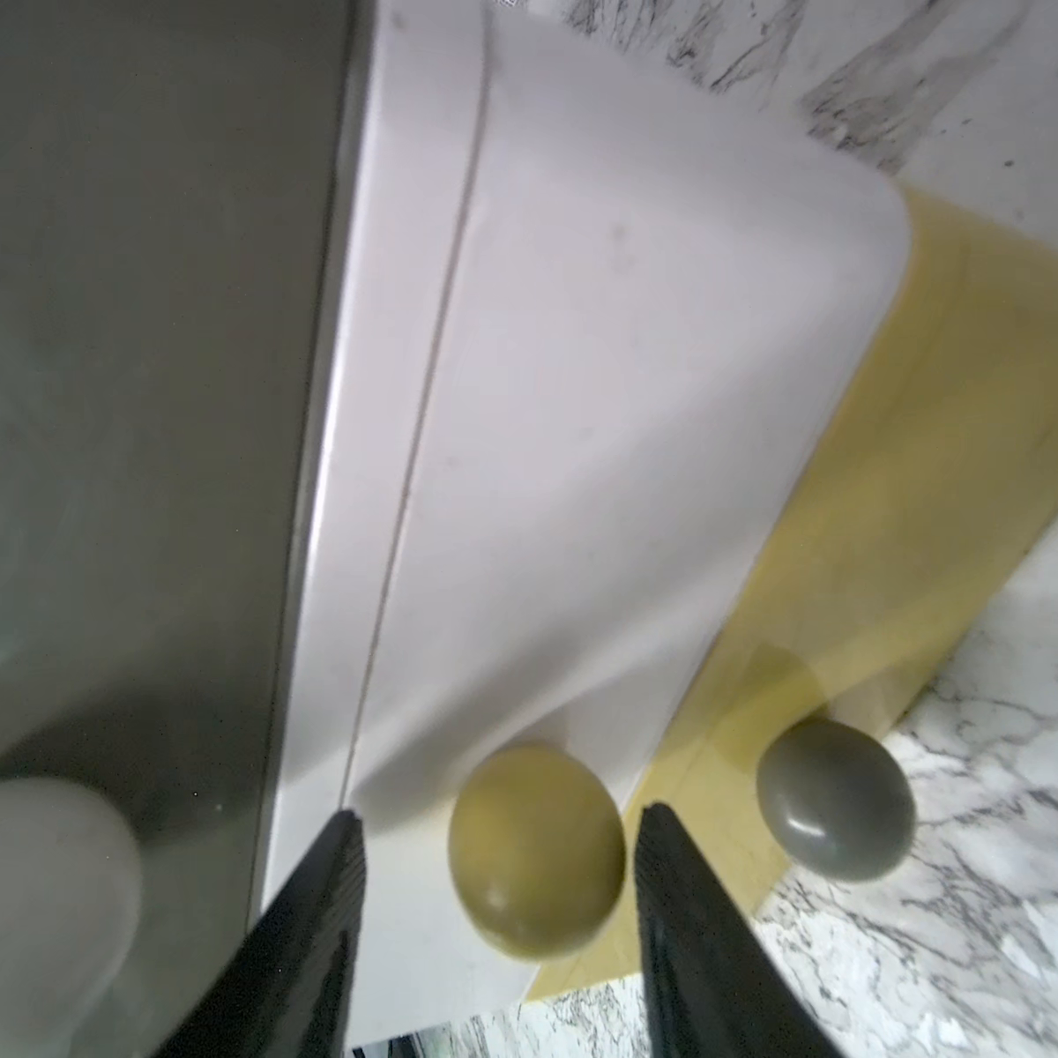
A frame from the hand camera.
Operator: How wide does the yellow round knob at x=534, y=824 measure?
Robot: 2.6 cm
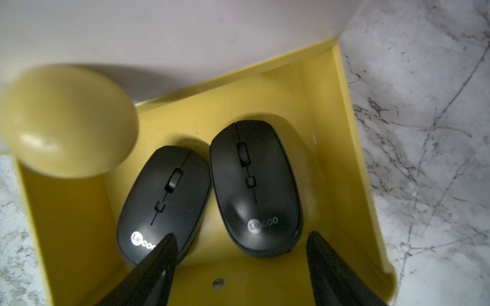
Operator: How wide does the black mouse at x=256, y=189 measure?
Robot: 5.6 cm
